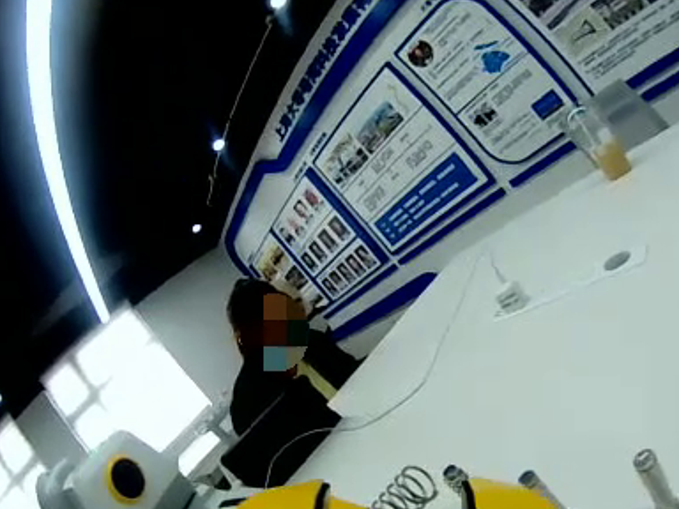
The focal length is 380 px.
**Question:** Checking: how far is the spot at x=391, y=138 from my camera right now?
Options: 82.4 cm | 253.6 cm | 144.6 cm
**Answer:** 253.6 cm

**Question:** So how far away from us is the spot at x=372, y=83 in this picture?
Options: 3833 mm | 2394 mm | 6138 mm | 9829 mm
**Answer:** 2394 mm

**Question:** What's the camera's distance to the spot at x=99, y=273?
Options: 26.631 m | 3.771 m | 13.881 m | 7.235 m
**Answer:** 3.771 m

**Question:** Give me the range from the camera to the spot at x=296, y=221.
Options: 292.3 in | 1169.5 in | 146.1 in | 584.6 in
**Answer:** 146.1 in

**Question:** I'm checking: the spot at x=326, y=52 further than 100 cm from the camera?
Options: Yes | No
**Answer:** Yes

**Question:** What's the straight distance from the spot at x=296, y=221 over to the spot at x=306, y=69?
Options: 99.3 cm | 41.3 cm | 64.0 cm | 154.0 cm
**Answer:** 154.0 cm

